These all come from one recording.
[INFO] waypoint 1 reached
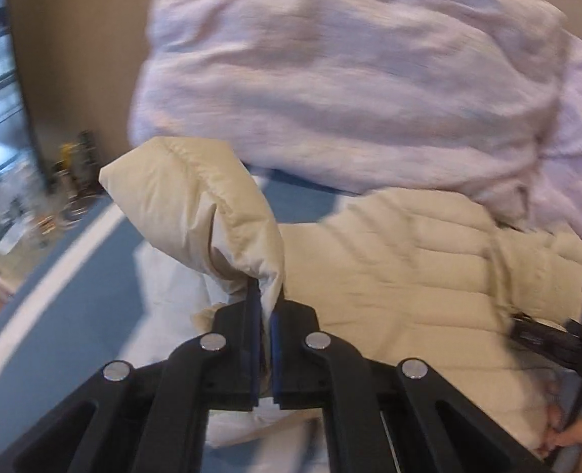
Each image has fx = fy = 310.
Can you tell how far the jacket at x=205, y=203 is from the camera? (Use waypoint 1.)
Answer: 4.3 inches
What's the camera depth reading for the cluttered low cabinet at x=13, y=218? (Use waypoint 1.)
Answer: 22.7 inches
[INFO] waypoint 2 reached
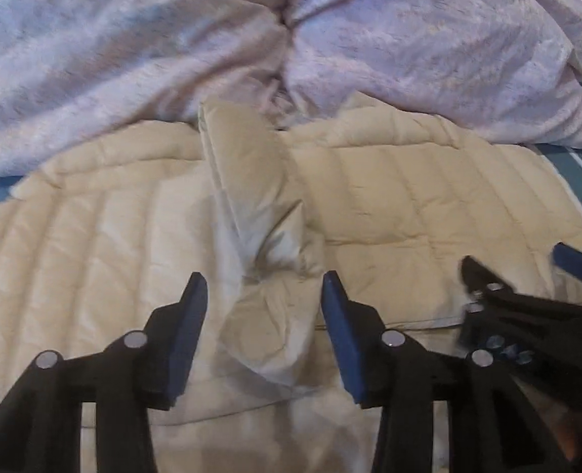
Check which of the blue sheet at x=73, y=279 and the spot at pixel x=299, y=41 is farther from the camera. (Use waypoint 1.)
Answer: The spot at pixel x=299, y=41
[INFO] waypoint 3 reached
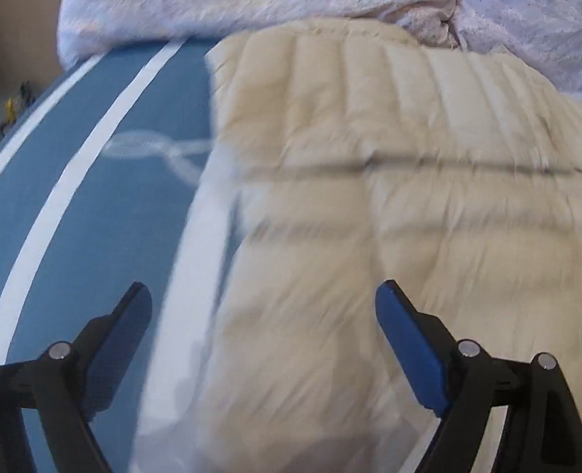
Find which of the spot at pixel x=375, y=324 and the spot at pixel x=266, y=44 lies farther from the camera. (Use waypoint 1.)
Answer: The spot at pixel x=266, y=44
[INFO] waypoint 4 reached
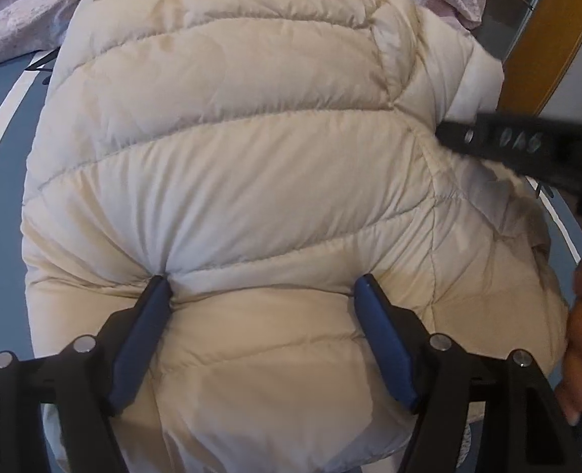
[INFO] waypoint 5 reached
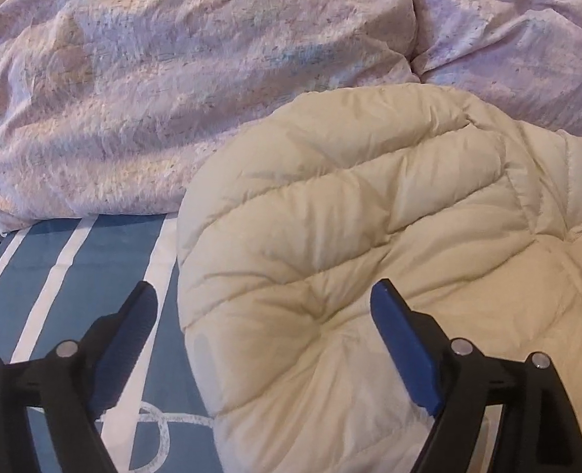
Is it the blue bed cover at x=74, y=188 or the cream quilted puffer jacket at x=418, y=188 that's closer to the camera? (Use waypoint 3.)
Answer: The cream quilted puffer jacket
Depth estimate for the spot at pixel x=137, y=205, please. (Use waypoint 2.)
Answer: 7.9 inches
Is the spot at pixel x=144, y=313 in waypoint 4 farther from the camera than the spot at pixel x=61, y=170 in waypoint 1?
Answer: No
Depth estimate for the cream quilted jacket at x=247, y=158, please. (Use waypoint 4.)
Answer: 4.0 inches
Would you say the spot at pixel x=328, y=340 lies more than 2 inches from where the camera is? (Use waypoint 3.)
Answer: Yes
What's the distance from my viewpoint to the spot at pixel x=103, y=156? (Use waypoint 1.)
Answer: 28.5 inches
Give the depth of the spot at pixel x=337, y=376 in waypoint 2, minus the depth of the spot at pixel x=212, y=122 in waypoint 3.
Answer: -3.9 inches
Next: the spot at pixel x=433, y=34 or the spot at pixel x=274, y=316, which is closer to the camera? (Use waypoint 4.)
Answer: The spot at pixel x=274, y=316
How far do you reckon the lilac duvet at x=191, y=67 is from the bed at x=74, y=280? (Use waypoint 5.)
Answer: 9.9 inches
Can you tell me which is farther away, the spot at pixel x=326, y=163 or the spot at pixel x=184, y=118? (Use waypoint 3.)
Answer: The spot at pixel x=184, y=118
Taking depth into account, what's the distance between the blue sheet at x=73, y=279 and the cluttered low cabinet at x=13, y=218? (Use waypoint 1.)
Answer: 23.5 inches
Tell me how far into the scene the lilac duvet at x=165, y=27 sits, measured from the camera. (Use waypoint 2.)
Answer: 9.3 inches
